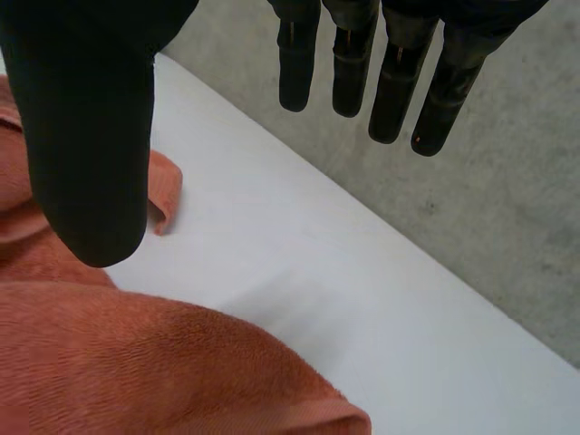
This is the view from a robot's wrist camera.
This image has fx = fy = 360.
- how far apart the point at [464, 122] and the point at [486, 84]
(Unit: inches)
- 2.6 inches
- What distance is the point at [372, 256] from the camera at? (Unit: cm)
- 54.7 centimetres
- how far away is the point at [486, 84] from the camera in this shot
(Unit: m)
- 0.576 metres
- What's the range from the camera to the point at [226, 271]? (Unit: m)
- 0.368 metres
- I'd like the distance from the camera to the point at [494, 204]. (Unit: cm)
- 60.1 centimetres
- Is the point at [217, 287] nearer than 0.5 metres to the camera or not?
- yes
